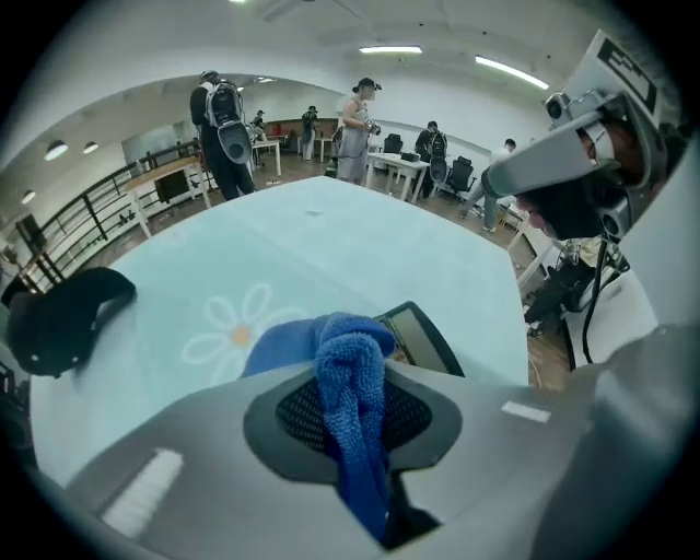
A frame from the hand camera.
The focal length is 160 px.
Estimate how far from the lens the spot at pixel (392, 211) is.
~0.455m.

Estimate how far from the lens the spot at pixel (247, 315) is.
~0.188m.

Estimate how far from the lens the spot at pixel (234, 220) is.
~0.340m.

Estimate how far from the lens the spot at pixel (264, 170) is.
~3.305m.

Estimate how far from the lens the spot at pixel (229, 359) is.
~0.147m.

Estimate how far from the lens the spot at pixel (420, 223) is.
~0.427m.

